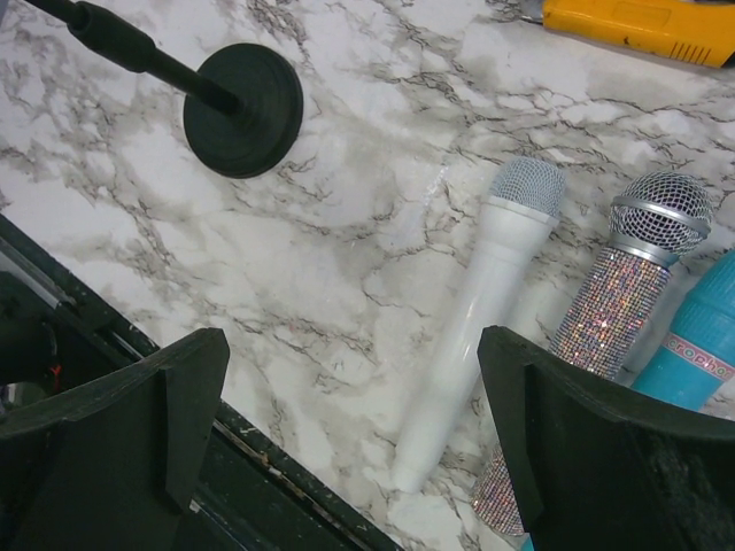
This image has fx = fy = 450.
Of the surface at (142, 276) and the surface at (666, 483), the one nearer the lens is the surface at (666, 483).
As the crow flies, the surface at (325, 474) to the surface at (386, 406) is 7.7cm.
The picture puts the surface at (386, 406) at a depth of 33.8cm.
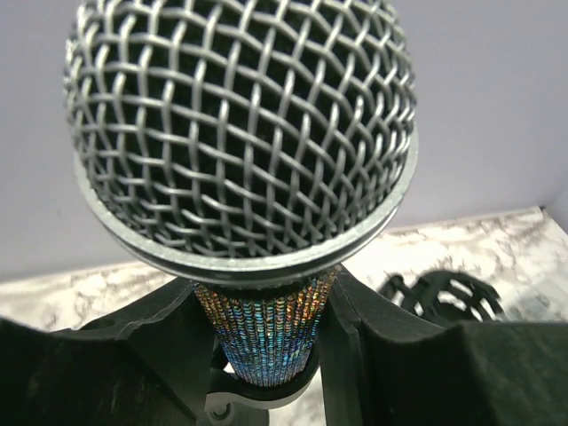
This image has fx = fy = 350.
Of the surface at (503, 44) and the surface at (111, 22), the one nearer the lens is the surface at (111, 22).
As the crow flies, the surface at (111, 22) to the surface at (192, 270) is 4.0cm.
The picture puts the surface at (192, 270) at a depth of 6.1cm.
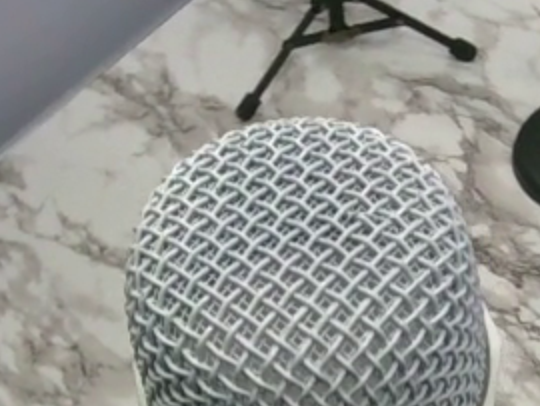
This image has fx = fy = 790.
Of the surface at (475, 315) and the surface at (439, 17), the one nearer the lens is the surface at (475, 315).
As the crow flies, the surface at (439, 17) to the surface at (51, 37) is 32.9cm.
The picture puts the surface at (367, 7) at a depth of 70.2cm.
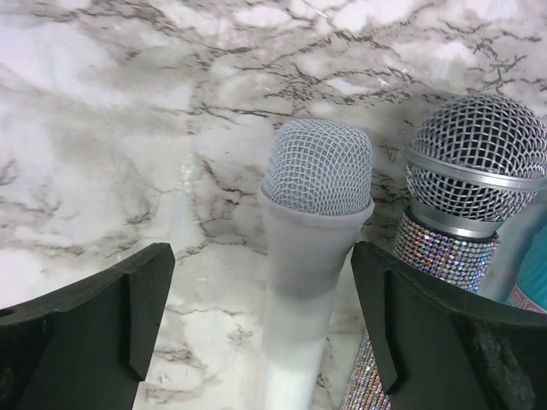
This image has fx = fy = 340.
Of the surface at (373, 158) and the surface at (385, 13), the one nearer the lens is the surface at (385, 13).
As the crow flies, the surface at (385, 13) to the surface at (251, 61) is 6.1cm.
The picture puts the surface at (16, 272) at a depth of 20.8cm.
